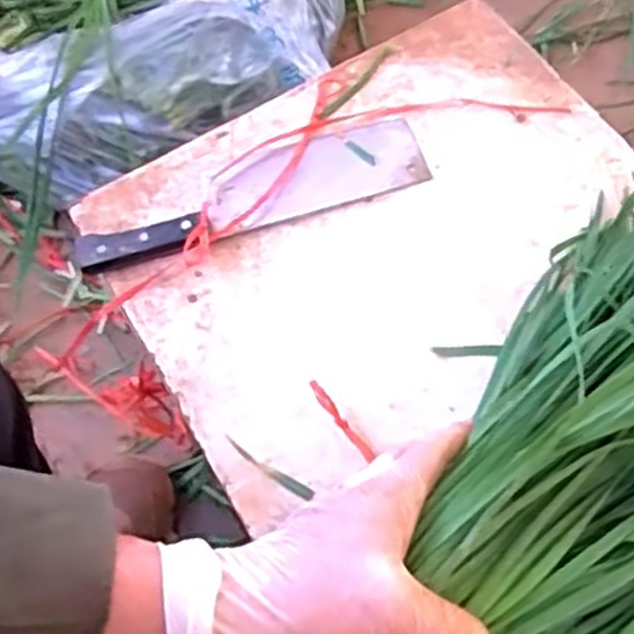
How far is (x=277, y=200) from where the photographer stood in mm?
666

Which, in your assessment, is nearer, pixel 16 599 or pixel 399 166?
pixel 16 599

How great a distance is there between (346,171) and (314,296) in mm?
114

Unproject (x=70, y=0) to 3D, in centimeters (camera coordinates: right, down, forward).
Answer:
(-29.2, -37.7, 101.9)

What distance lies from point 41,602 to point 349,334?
304 millimetres

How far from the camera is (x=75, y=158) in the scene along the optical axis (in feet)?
3.232

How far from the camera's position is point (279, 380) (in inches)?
23.57

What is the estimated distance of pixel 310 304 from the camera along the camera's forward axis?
0.629m

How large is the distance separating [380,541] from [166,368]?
254 millimetres

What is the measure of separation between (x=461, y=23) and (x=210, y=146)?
0.249 metres

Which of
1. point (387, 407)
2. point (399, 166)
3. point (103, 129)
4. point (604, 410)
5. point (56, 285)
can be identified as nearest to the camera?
point (604, 410)

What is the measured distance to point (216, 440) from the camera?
58.2 cm

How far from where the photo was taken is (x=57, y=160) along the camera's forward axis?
3.244 ft

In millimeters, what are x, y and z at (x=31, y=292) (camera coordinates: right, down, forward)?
(-346, -30, 1055)

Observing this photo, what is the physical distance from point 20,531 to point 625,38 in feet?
3.456

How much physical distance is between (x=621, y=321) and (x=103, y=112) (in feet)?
2.056

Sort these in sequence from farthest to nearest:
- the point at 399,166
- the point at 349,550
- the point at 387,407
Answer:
the point at 399,166, the point at 387,407, the point at 349,550

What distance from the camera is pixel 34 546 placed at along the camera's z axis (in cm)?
36.9

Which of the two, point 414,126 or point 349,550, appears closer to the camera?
point 349,550

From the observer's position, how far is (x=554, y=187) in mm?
645

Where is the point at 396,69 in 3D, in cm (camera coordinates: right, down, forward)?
(6.9, -21.3, 72.0)

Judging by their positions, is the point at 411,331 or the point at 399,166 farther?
the point at 399,166

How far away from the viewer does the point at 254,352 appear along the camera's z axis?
24.30 inches
